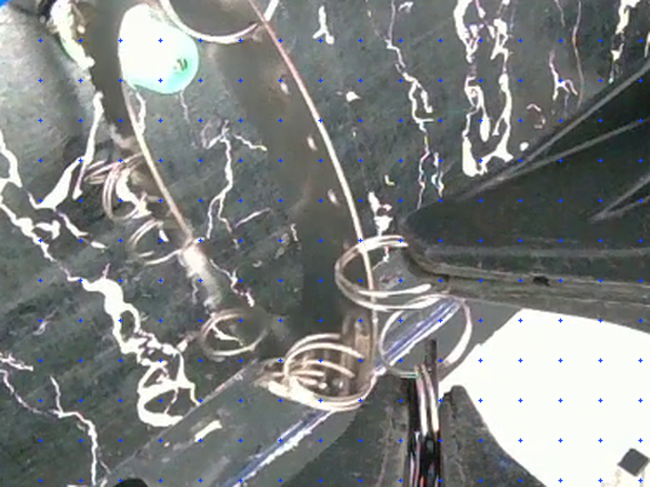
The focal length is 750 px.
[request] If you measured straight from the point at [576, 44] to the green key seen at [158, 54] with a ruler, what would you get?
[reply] ~0.255 meters
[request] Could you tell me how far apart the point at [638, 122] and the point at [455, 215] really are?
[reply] ~0.046 meters
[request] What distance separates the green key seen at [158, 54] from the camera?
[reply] ~0.272 meters
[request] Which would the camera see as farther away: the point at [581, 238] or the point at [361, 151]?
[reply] the point at [361, 151]
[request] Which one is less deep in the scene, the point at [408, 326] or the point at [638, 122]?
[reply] the point at [638, 122]
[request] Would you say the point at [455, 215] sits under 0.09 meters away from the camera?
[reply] nope
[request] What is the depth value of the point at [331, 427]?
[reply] ~0.429 meters
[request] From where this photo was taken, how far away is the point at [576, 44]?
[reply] ~0.423 meters
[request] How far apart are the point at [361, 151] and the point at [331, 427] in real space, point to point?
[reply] ~0.167 meters
